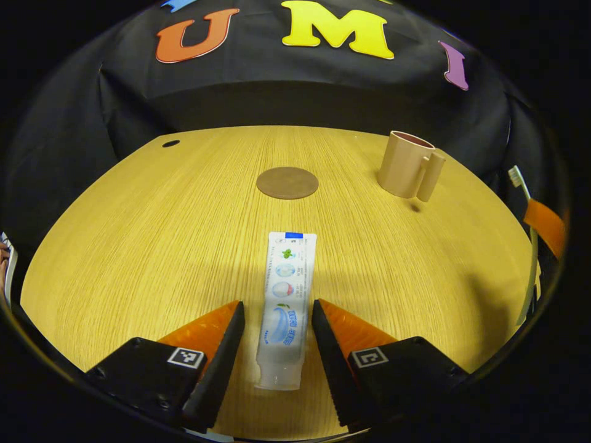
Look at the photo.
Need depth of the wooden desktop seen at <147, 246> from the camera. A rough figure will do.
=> Estimated at 0.19 meters.
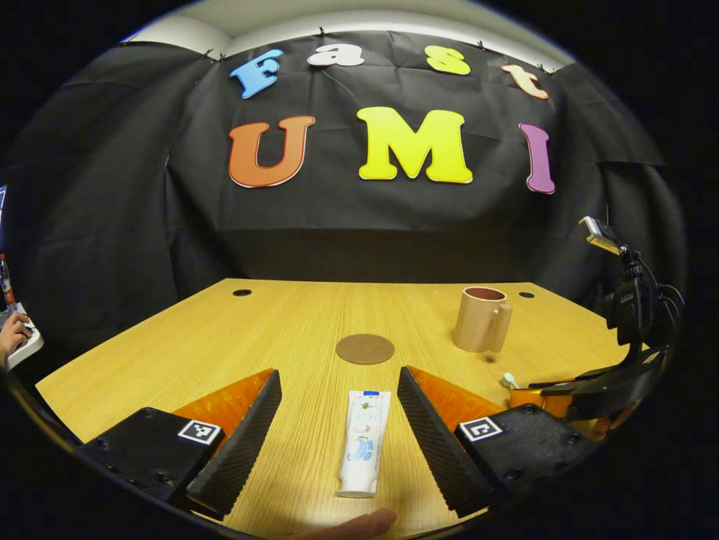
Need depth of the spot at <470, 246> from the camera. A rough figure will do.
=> Estimated at 0.67 meters.
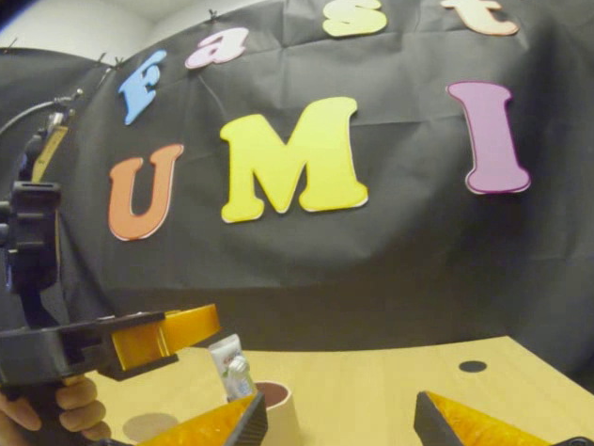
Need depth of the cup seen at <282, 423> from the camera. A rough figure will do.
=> Estimated at 0.26 meters.
